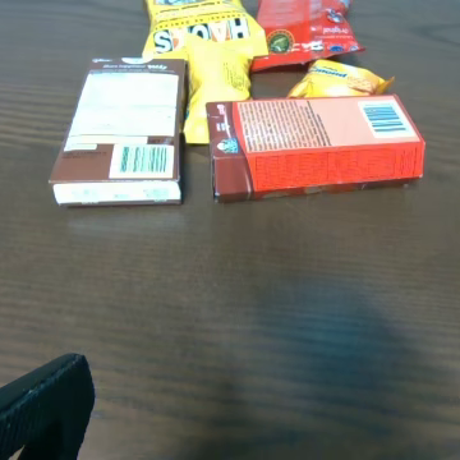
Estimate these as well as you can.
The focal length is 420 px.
Query: How much up or down, in gripper terms, separates the jaws' aim from the long yellow packet near x=215, y=19? Answer in a sentence.
Result: I'd say 7.9 centimeters up.
Query: Give me the side offset to the long yellow packet near x=215, y=19, measured from the fingertips. Answer in a sentence.
Result: I'd say 5.9 centimeters left.
Query: What distance along the pointing axis separates the jaws from the long yellow packet near x=215, y=19? Tell me briefly.
Result: Approximately 35.7 centimeters.
